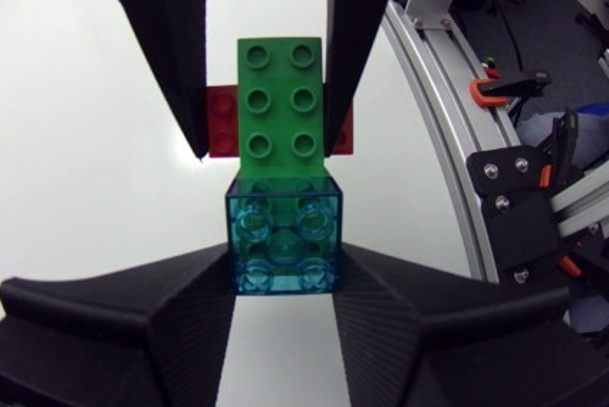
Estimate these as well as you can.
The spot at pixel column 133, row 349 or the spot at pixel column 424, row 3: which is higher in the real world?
the spot at pixel column 133, row 349
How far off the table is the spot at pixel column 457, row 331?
around 21.6 cm
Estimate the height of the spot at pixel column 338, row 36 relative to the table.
around 18.6 cm
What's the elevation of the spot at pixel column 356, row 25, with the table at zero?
around 19.0 cm
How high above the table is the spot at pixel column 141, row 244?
around 0.0 cm
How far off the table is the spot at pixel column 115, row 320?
around 21.6 cm
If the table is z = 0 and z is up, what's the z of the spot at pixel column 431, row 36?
around 3.8 cm
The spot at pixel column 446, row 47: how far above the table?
around 3.9 cm
